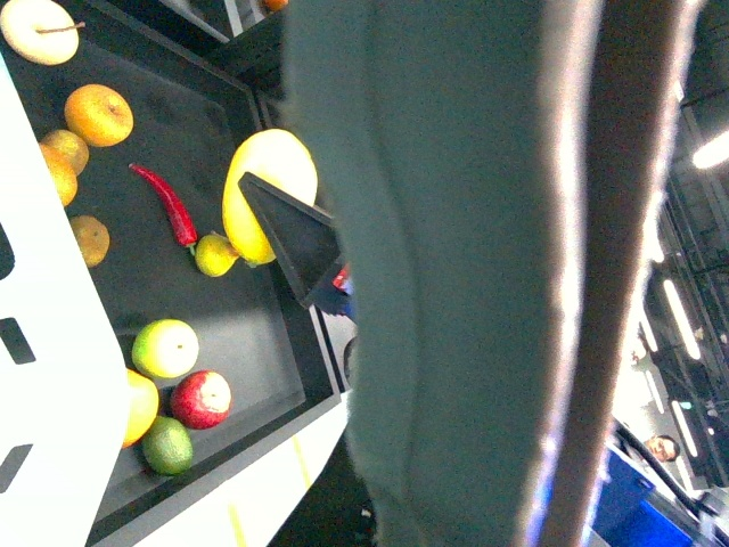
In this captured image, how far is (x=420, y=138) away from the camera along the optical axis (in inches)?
3.29

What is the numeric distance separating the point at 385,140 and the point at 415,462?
0.070m

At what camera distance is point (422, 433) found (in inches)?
3.93

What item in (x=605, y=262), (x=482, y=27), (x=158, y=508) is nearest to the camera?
(x=482, y=27)

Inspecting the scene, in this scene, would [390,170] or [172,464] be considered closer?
[390,170]

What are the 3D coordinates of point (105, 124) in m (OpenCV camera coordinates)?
(-0.355, -0.210, 0.618)

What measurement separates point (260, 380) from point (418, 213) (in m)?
0.796

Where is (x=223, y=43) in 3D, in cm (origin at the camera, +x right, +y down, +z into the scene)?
(-30.4, -50.8, 97.7)

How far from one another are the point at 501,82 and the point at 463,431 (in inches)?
2.70

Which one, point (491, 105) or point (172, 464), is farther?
point (172, 464)

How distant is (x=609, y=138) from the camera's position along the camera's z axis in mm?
95

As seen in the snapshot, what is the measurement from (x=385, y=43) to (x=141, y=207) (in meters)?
0.715

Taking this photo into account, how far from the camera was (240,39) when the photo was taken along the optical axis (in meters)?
0.945

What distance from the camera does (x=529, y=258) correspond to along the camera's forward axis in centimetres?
8.5

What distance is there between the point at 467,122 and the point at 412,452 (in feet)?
0.232

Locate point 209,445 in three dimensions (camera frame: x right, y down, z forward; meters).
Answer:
(-0.232, 0.250, 0.677)

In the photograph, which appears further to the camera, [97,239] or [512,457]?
[97,239]

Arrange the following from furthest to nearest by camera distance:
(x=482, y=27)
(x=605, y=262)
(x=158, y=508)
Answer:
(x=158, y=508) > (x=605, y=262) > (x=482, y=27)

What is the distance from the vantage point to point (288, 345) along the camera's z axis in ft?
3.114

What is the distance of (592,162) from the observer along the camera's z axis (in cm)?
9.8

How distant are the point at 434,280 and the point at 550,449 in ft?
0.144

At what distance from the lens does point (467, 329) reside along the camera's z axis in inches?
3.59

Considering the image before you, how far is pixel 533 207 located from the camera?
0.081 m
